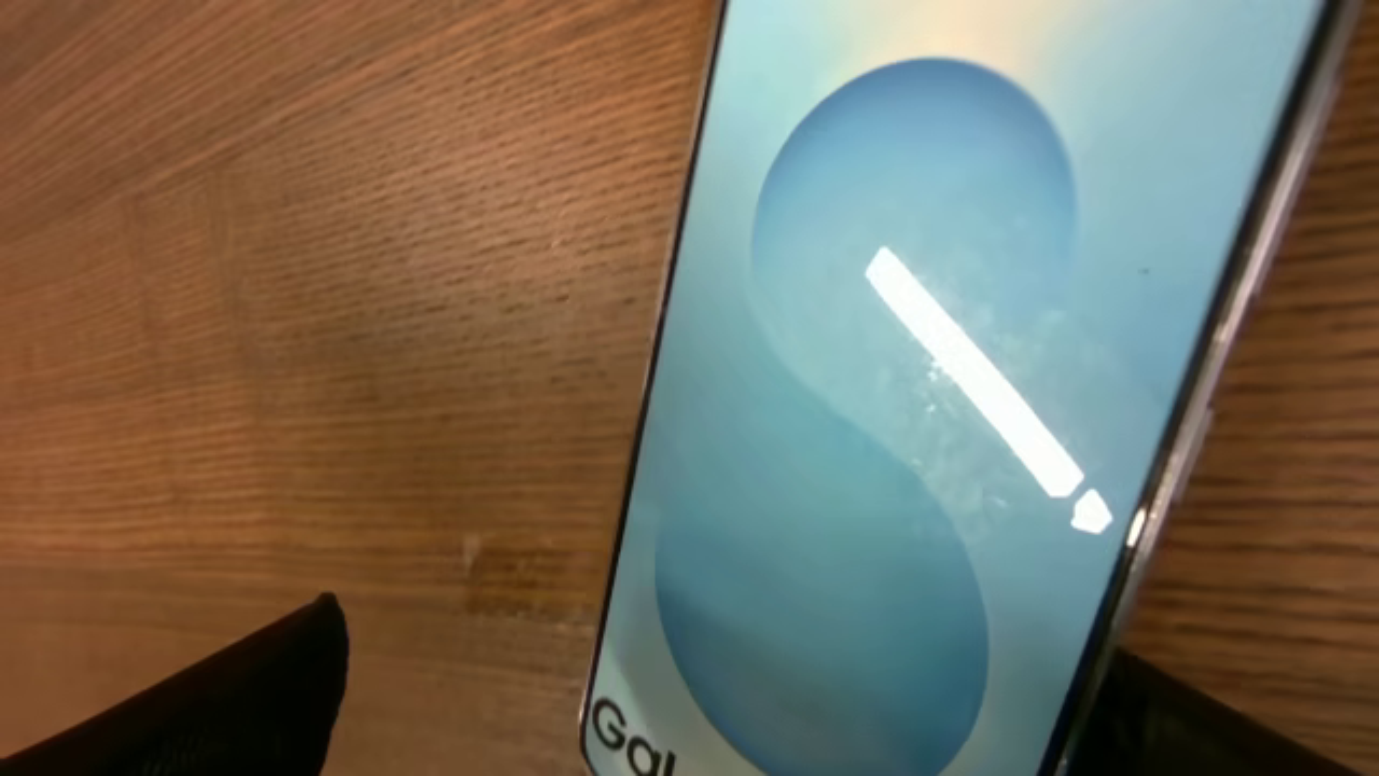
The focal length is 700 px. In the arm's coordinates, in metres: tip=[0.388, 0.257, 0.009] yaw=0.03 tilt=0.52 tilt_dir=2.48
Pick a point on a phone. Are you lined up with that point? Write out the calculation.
Phone: pixel (906, 389)
Where the gripper would land: (740, 582)
Gap right in the picture ≈ 0.026 m
Gap up in the picture ≈ 0.035 m
Picture right, in the arm's axes = (cos(yaw), sin(yaw)) = (cos(0.03), sin(0.03)) = (1.000, 0.030)
Picture up, in the arm's axes = (-sin(yaw), cos(yaw)) = (-0.030, 1.000)
Move = gap right × picture right + gap up × picture up = 0.026 × (1.000, 0.030) + 0.035 × (-0.030, 1.000) = (0.025, 0.036) m
New position = tip + move = (0.388, 0.257) + (0.025, 0.036) = (0.413, 0.293) m
Distance to move = √(0.025² + 0.036²) = 0.044 m
Lined up (within 0.02 m)? 0.044 ≥ 0.02, so no
